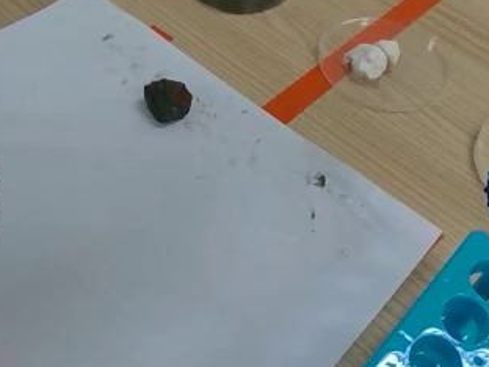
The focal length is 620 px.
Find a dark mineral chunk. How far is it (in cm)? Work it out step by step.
Position in the image: (168, 98)
Edges: (159, 80), (179, 120)
Size in pixels = √((179 - 159)² + (120 - 80)²) = 45 px
Real size ≈ 2.6 cm
Distance from the camera = focal length · real size / size in pixels = 620 · 2.6 / 45 = 35.8 cm
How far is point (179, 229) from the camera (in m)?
0.320
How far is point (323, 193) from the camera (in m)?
0.346
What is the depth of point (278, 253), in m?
0.319
